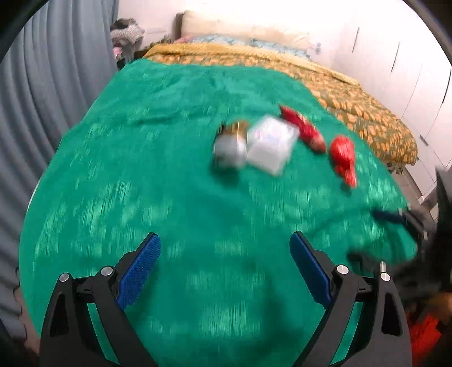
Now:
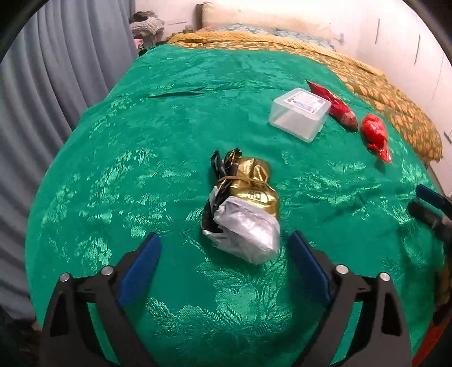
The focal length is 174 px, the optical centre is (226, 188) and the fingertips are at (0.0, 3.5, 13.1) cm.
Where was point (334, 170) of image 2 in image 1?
[298, 199]
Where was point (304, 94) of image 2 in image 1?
[273, 122]
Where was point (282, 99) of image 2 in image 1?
[252, 131]
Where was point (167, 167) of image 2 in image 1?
[147, 201]
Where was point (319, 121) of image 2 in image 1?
[287, 150]
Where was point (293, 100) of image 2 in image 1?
[262, 131]
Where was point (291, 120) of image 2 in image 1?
[260, 154]
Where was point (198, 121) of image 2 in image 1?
[172, 153]
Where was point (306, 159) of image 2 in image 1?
[272, 190]
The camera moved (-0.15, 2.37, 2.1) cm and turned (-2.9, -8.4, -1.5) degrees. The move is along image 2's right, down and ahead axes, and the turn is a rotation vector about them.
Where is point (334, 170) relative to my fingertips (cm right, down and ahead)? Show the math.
Same point in image 1: (298, 199)
Lens distortion: too large to triangulate
Depth by eye: about 15.3 cm
Right of the camera: about 11.2 cm
Down from the camera: about -1.9 cm
From the fingertips = (right, down, depth) - fingertips = (11.2, -1.9, 15.3) - (0.0, 3.5, 13.1) = (11.2, -5.4, 2.2) cm
Would closing now pinch that exact spot? no
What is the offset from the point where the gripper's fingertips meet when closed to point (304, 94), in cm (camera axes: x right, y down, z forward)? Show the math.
Same point in image 1: (273, 122)
Lens distortion: too large to triangulate
Depth by eye: about 19.5 cm
Right of the camera: about 10.7 cm
Down from the camera: about -13.0 cm
From the fingertips = (right, down, depth) - fingertips = (10.7, -13.0, 19.5) - (0.0, 3.5, 13.1) = (10.7, -16.5, 6.4) cm
Would closing now pinch that exact spot? no
